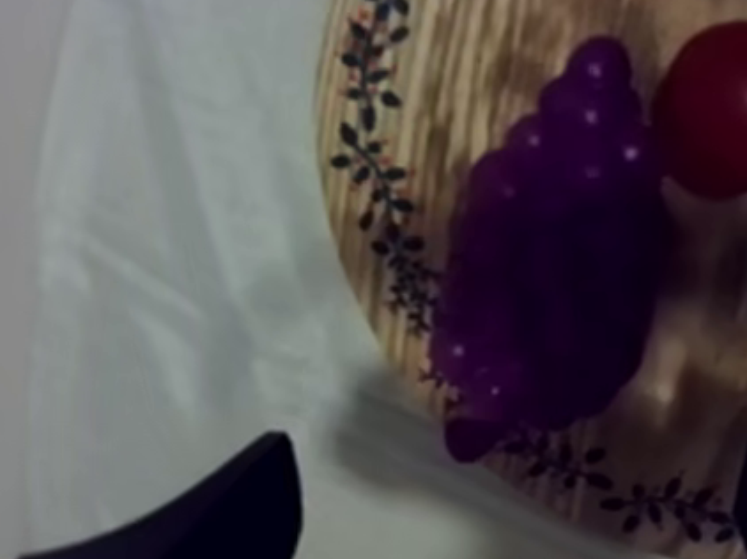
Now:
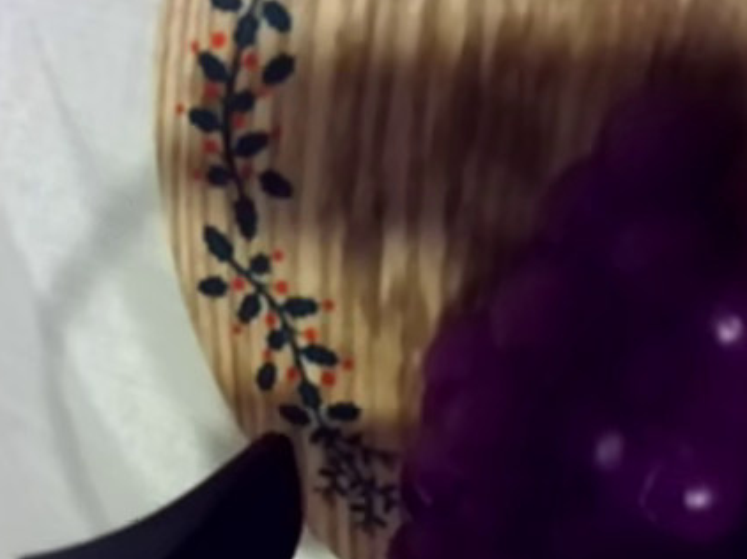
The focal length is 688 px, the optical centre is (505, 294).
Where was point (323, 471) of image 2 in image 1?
[392, 287]
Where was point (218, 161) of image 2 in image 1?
[356, 85]
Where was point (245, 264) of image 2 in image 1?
[364, 147]
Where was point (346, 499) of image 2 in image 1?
[405, 309]
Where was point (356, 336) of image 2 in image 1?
[428, 193]
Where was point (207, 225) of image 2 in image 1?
[343, 122]
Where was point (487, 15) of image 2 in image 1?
[519, 11]
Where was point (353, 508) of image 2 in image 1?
[409, 316]
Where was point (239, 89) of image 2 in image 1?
[375, 43]
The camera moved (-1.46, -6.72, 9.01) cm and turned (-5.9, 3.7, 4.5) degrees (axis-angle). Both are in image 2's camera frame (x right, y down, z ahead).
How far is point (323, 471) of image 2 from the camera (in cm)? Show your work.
In image 1: (392, 287)
Lens distortion: too large to triangulate
Estimated depth ≈ 15.9 cm
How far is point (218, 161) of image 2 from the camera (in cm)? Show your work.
In image 1: (356, 85)
Lens distortion: too large to triangulate
Estimated depth ≈ 13.8 cm
